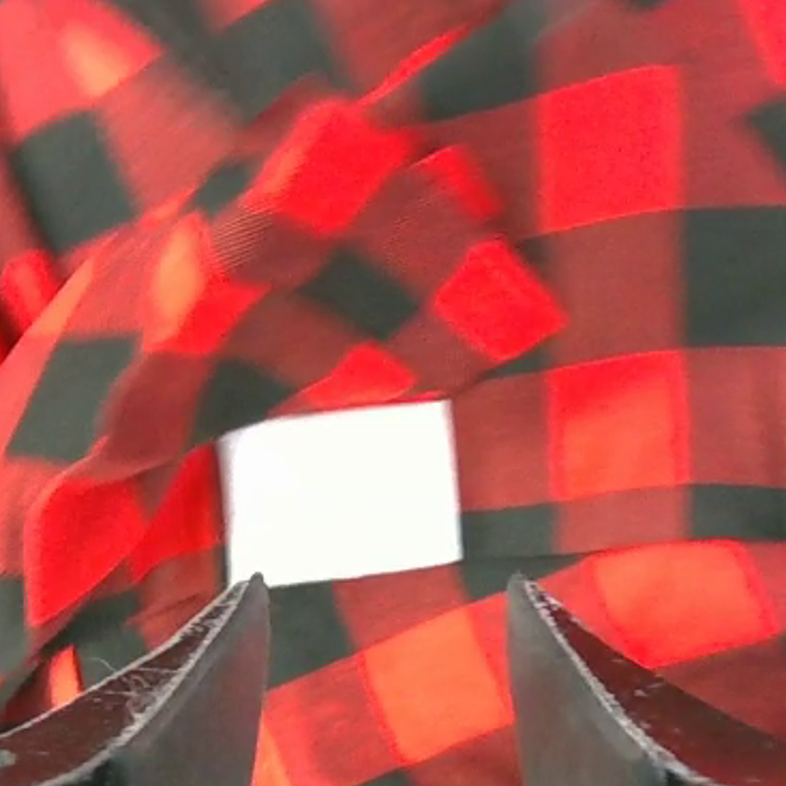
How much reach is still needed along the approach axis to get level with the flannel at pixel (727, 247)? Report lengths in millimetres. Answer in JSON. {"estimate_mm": 117}
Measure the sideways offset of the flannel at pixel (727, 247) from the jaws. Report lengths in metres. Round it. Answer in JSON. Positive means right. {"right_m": 0.09}
